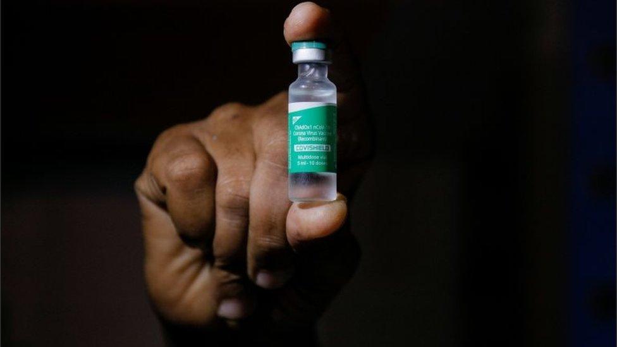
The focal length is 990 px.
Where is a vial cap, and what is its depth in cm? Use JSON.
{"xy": [310, 52], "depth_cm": 33.3}
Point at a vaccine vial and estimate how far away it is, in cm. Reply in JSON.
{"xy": [311, 125], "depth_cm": 33.0}
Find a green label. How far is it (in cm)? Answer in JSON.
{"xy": [312, 137], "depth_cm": 33.0}
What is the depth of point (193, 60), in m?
0.468
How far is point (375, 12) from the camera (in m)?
0.462
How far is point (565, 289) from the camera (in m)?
0.483
